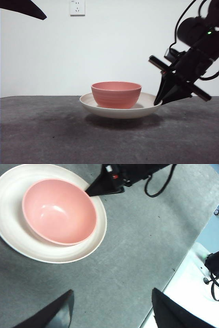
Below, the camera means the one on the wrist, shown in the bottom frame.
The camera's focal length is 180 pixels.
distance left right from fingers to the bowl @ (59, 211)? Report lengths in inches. left: 4.5 inches
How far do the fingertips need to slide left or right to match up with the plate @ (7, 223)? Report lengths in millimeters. left: 187 millimeters
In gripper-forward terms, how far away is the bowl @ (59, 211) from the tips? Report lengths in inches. 10.9 inches
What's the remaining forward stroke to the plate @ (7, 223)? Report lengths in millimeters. 211 millimeters
